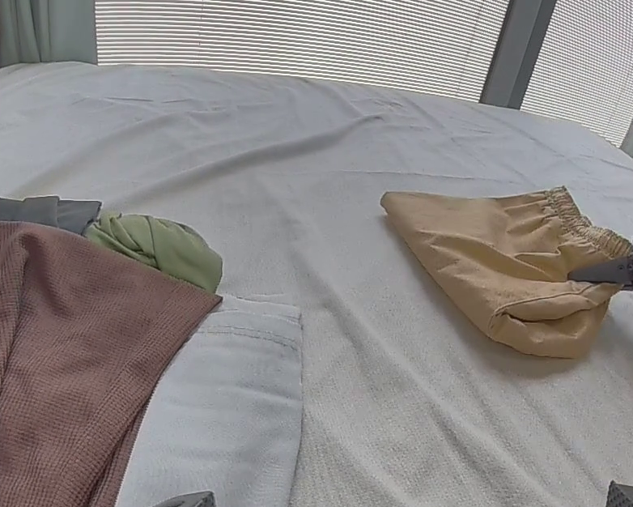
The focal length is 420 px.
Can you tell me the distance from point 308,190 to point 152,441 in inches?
15.51

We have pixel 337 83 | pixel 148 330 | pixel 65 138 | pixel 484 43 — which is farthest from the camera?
pixel 484 43

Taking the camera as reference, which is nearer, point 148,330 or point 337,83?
point 148,330

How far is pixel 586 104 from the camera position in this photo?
1461 millimetres

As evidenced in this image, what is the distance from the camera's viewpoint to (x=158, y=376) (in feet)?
0.818

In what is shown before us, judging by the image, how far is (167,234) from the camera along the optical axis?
35.0cm

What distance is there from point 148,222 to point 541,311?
35.5cm

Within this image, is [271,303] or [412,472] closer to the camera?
[412,472]

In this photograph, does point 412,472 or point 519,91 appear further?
point 519,91

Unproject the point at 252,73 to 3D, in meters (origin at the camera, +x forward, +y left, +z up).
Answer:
(1.116, 0.185, 0.487)

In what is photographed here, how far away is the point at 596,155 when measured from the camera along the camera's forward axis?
3.479 ft

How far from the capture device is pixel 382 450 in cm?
26.2

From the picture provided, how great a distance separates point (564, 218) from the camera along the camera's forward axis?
467 millimetres

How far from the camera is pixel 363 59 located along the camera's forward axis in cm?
128.8

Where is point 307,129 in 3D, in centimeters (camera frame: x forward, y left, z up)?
(75.1, 2.0, 22.1)

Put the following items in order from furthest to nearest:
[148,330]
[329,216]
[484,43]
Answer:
[484,43] > [329,216] > [148,330]

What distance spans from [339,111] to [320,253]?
553 millimetres

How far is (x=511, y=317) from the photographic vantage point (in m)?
0.334

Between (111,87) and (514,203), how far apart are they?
834mm

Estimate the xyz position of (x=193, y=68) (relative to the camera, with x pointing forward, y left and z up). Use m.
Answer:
(1.084, 0.338, 0.489)

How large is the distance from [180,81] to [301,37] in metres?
0.442

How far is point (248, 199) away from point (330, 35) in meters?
0.935

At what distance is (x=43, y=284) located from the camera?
27.8cm
